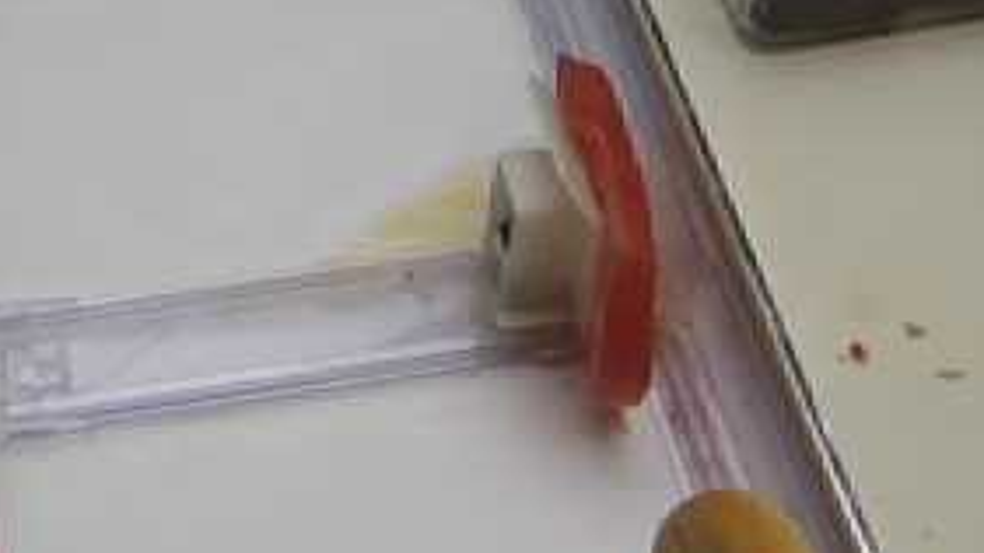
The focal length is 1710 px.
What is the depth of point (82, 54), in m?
0.468
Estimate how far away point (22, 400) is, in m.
0.405
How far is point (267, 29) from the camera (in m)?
0.471
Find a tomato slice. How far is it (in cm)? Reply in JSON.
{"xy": [607, 285], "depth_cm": 35.7}
